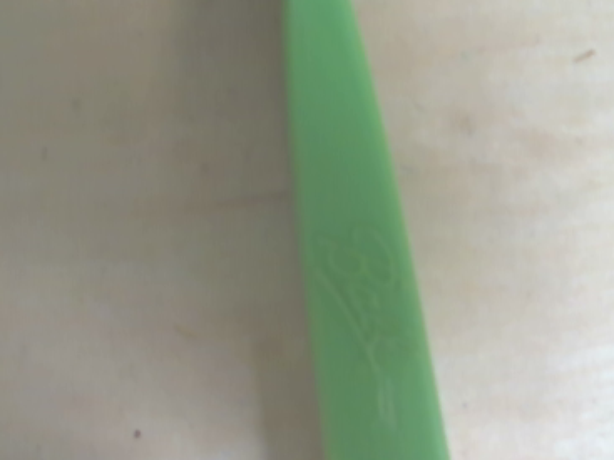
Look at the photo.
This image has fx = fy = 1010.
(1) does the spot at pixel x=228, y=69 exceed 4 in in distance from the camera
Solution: Yes
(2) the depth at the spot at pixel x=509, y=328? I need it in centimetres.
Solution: 17.3 cm
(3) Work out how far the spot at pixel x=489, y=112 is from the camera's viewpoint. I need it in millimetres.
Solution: 171 mm
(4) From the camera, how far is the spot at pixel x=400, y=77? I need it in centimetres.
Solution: 17.0 cm
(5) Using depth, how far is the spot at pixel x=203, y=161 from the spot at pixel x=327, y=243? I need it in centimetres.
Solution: 3.0 cm
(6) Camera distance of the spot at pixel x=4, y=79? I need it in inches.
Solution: 6.5 in
